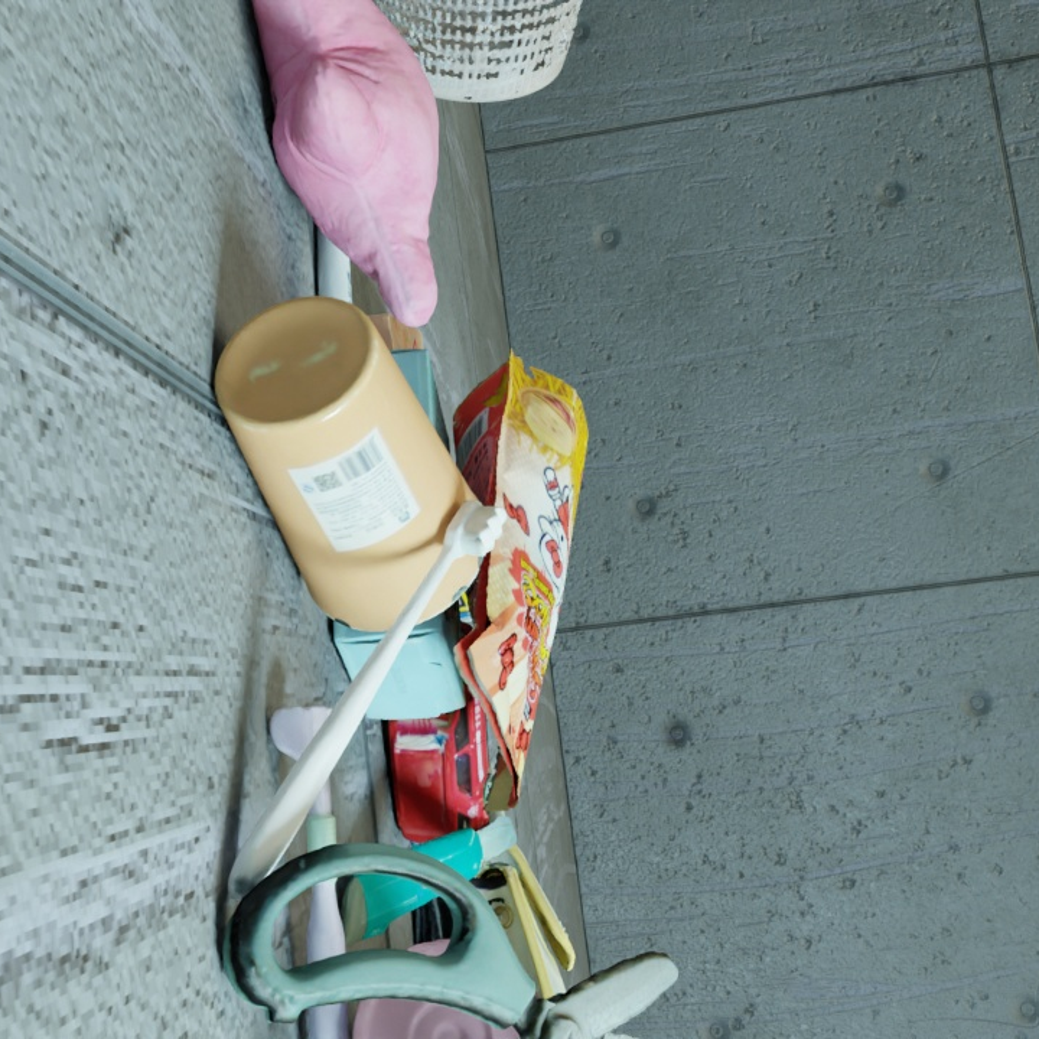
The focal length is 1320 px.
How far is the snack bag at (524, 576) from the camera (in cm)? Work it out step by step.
Edge pixels: (568, 384), (504, 806)
True size across the line of sight ≈ 20.8 cm
Size in pixels = √((568 - 504)² + (806 - 384)²) = 427 px
Depth = focal length × true size / size in pixels = 1320 × 20.8 / 427 = 64.3 cm
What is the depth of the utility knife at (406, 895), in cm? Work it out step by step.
Edge pixels: (343, 919), (513, 826)
True size across the line of sight ≈ 9.0 cm
Size in pixels = √((513 - 343)² + (919 - 826)²) = 194 px
Depth = focal length × true size / size in pixels = 1320 × 9.0 / 194 = 61.2 cm
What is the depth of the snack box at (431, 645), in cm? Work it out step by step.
Edge pixels: (394, 349), (417, 718)
True size across the line of sight ≈ 18.1 cm
Size in pixels = √((417 - 394)² + (718 - 349)²) = 370 px
Depth = focal length × true size / size in pixels = 1320 × 18.1 / 370 = 64.6 cm
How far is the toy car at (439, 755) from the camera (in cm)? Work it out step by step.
Edge pixels: (464, 685), (464, 827)
True size across the line of sight ≈ 7.3 cm
Size in pixels = 827 - 685 = 142 px
Depth = focal length × true size / size in pixels = 1320 × 7.3 / 142 = 67.9 cm
